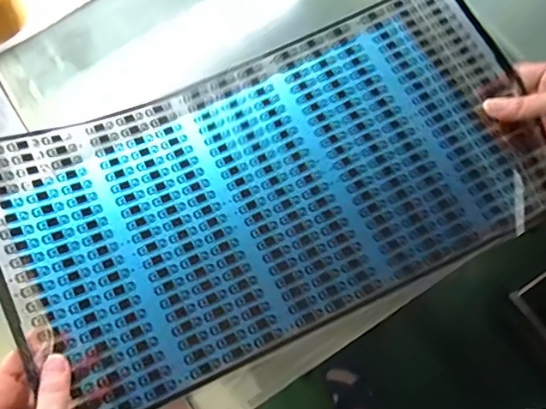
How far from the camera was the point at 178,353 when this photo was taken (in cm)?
37.4

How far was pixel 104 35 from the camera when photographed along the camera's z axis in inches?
23.10

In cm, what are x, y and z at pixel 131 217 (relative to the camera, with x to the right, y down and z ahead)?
(-12.1, 1.1, 40.8)

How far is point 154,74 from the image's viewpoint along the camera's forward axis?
0.57 m

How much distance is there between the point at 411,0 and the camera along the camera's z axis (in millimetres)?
501

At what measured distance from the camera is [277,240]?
1.385 ft

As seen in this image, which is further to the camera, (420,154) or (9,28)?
(9,28)

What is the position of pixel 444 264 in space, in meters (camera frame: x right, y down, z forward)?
(0.148, 0.053, 0.434)

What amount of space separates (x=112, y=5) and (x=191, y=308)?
0.41 m

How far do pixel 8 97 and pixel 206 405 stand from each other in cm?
40.8

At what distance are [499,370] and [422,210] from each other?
862 millimetres

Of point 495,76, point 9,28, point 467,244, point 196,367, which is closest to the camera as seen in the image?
point 196,367

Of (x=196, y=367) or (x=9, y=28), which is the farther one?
(x=9, y=28)

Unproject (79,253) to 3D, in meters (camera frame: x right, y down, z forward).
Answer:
(-0.157, 0.040, 0.383)

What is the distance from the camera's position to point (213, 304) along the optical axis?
15.50 inches

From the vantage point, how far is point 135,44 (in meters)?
0.58

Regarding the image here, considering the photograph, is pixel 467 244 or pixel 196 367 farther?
pixel 467 244

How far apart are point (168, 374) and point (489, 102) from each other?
1.201ft

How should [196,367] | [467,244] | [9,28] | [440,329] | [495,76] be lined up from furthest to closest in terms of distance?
[440,329]
[9,28]
[495,76]
[467,244]
[196,367]

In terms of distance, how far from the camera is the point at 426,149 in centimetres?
45.4

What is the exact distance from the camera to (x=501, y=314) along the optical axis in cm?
109.4

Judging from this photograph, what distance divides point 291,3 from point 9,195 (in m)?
0.39

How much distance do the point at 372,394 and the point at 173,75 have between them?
962 millimetres
